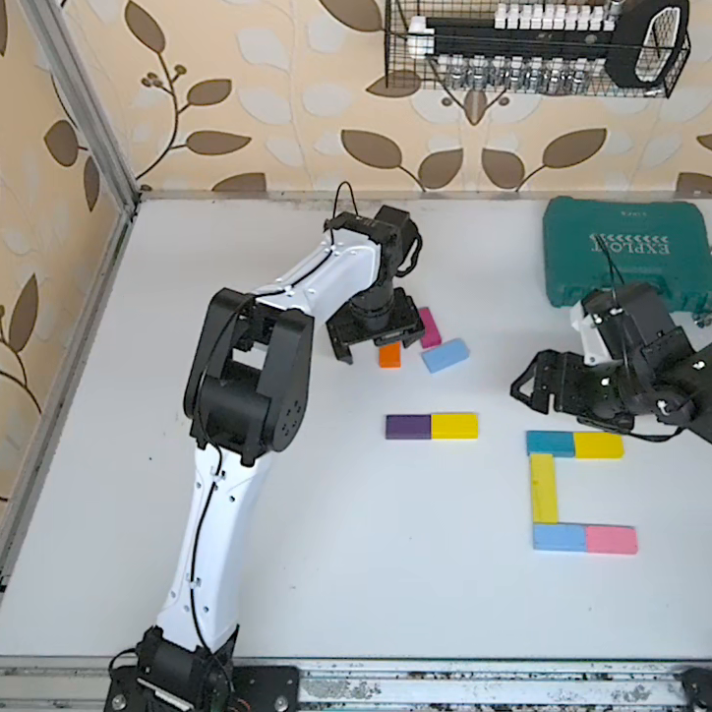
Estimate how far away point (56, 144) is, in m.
1.069
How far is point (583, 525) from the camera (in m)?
0.861
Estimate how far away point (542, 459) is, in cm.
92.4
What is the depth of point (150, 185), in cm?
127.3
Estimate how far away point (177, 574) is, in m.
0.647
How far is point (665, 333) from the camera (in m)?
0.662
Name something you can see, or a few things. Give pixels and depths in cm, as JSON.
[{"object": "large yellow block", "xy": [457, 425], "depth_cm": 95.0}, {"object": "teal block", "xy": [536, 444], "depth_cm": 94.2}, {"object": "pink block", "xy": [602, 539], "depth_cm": 85.2}, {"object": "long yellow block", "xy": [545, 466], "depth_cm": 91.9}, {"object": "black white tool in basket", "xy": [641, 38], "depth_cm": 85.4}]
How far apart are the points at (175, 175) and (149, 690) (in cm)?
82.2
